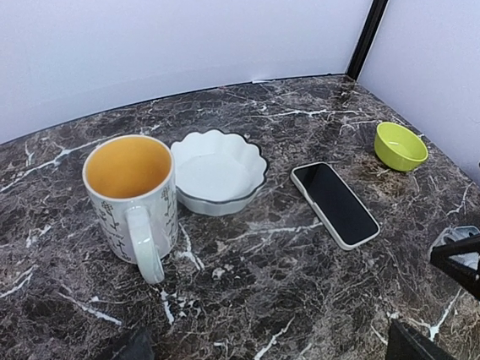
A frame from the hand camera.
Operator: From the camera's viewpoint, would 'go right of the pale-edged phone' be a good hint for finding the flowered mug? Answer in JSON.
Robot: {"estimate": "no"}
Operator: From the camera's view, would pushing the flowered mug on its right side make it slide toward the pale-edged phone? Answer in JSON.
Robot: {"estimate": "no"}
